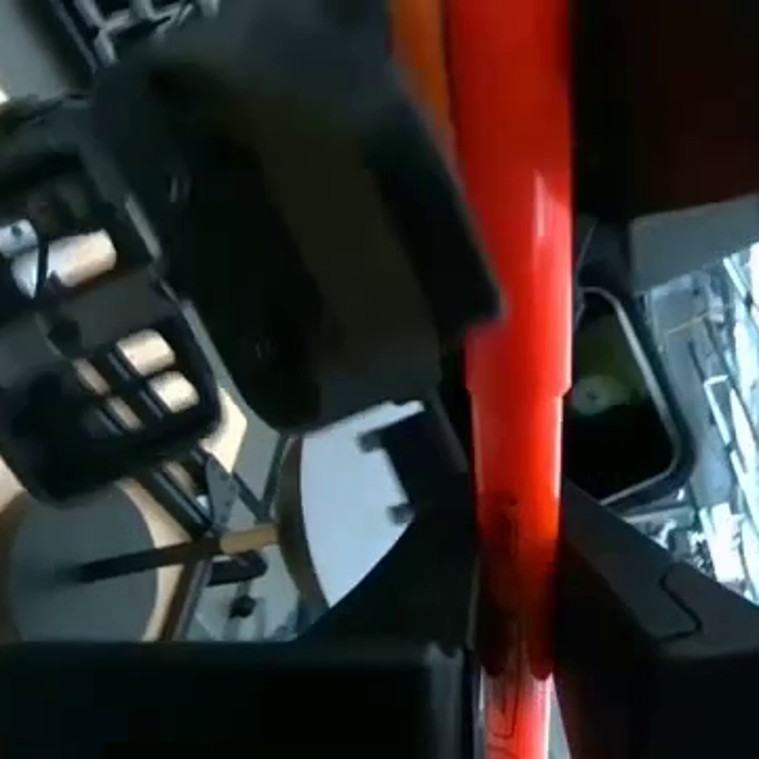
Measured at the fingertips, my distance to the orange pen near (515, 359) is 40 mm.
